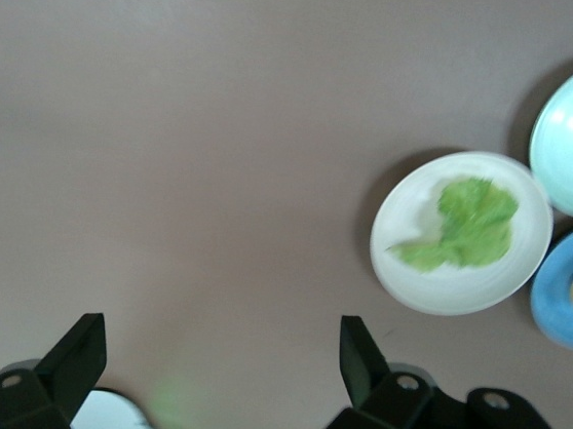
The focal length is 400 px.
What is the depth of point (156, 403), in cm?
65.5
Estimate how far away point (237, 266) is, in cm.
57.4
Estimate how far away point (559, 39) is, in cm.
46.4
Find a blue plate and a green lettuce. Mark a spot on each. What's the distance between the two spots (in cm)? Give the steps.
Blue plate: at (550, 289), depth ≈ 53.2 cm
Green lettuce: at (475, 208), depth ≈ 51.2 cm
Difference across the image ≈ 15.9 cm
Depth difference = 53.2 − 51.2 = 2.0 cm
Total distance = √(difference across the image² + depth difference²) = √(15.9² + 2.0²) = 16.0 cm
